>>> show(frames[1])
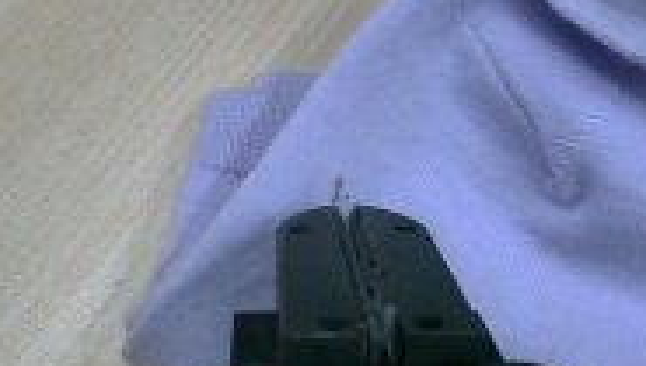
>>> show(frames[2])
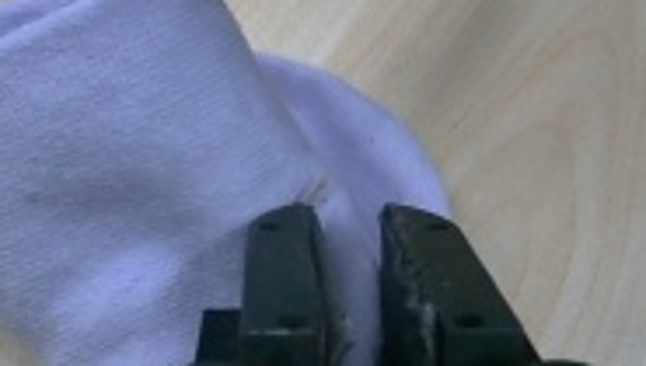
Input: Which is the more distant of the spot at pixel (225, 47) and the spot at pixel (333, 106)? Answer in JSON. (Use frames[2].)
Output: {"answer": "spot at pixel (333, 106)"}
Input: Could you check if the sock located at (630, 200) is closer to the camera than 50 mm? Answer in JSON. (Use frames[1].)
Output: {"answer": false}
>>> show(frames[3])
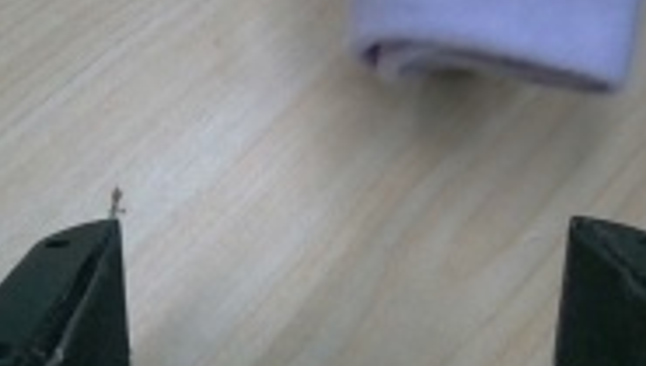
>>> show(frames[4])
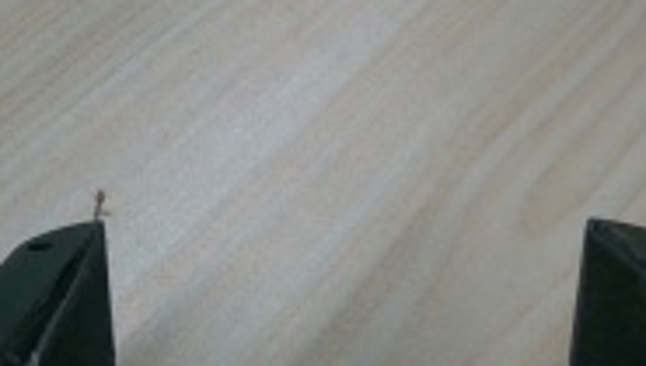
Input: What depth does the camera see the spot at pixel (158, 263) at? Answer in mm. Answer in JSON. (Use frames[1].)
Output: {"answer_mm": 124}
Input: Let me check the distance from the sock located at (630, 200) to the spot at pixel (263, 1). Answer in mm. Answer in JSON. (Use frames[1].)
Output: {"answer_mm": 80}
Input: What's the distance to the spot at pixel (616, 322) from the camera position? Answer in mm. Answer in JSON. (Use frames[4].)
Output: {"answer_mm": 82}
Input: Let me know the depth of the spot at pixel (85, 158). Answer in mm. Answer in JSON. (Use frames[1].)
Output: {"answer_mm": 130}
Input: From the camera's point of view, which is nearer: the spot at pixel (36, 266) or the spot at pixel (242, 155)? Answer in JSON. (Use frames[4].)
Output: {"answer": "spot at pixel (36, 266)"}
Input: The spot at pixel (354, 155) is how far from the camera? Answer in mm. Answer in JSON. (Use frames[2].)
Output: {"answer_mm": 138}
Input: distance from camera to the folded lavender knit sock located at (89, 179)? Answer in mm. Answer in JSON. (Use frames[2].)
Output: {"answer_mm": 87}
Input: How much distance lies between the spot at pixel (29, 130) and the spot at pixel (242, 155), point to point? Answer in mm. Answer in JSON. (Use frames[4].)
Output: {"answer_mm": 38}
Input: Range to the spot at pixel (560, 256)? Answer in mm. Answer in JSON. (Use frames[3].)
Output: {"answer_mm": 145}
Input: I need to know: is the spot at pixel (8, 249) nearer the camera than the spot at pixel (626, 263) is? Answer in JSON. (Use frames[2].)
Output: {"answer": true}
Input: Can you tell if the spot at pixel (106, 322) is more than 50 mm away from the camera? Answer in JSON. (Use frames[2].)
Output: {"answer": true}
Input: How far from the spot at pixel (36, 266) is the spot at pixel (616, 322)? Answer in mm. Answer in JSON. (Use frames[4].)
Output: {"answer_mm": 62}
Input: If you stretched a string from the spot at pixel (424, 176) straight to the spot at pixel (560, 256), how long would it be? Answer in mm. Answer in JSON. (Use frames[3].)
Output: {"answer_mm": 30}
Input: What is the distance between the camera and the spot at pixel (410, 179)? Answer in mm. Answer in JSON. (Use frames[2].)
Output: {"answer_mm": 135}
